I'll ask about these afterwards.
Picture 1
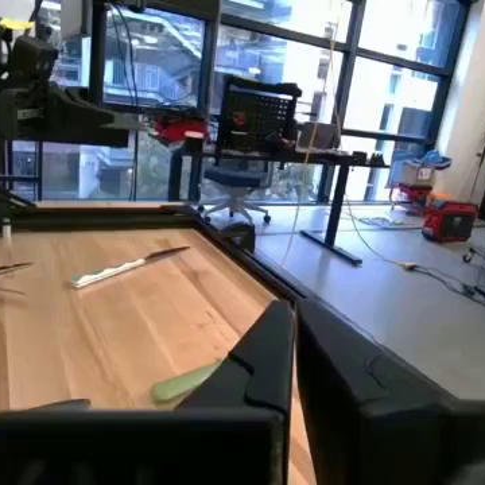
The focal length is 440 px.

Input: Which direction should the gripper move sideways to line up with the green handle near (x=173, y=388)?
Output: left
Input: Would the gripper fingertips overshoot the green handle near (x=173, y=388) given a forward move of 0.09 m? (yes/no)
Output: no
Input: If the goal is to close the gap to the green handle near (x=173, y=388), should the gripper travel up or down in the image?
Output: down
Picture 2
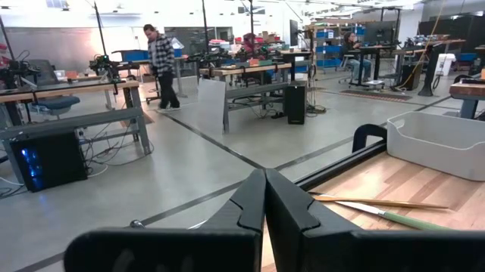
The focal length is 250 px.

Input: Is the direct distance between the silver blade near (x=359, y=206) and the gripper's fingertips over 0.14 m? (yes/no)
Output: yes
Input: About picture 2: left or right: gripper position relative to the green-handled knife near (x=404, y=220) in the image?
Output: left
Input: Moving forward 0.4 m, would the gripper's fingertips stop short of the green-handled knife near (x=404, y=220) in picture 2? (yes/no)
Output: no
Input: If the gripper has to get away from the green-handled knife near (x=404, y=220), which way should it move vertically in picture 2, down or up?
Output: up
